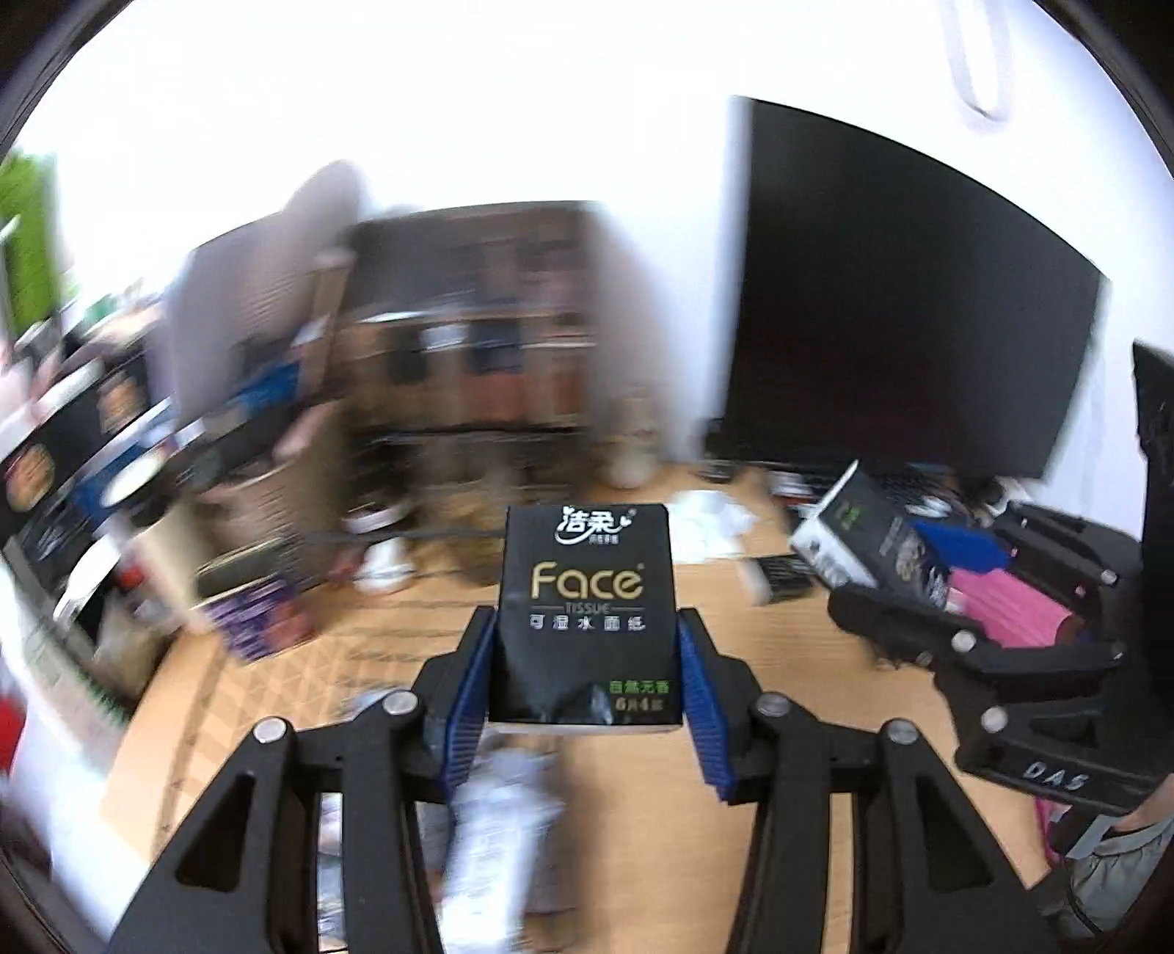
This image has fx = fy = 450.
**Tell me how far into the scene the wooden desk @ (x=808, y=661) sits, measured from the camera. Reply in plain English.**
0.322 metres, roughly.

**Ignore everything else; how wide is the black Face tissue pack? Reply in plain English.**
Around 0.045 metres across.

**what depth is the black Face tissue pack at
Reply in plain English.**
Around 0.108 metres.

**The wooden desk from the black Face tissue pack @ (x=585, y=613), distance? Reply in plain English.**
The distance is about 0.303 metres.

